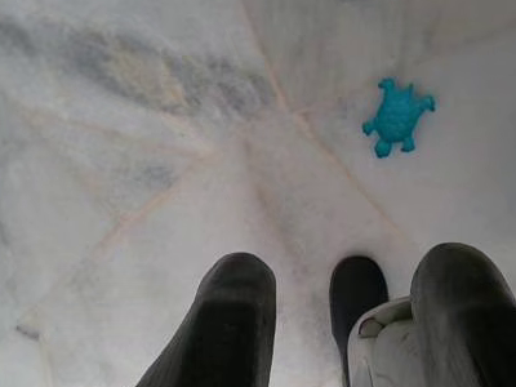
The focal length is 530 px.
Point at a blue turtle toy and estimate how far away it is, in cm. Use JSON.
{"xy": [395, 115], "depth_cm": 62.0}
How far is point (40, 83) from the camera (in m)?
0.65
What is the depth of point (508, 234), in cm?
62.3
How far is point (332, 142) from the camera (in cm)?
62.8
